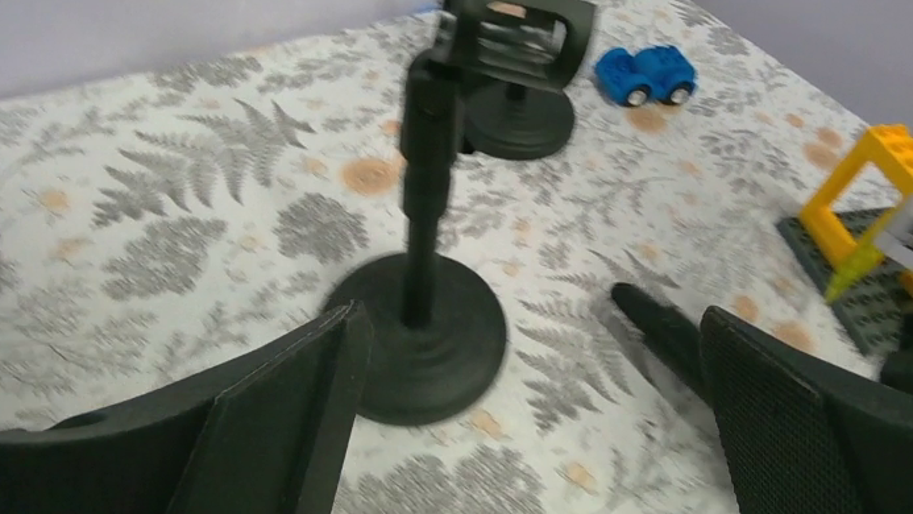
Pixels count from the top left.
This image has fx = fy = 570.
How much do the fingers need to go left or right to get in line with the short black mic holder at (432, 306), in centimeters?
5.8 centimeters left
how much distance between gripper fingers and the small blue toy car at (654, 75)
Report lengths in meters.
Roughly 0.435 meters
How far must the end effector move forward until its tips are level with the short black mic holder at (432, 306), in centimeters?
Roughly 9.6 centimeters
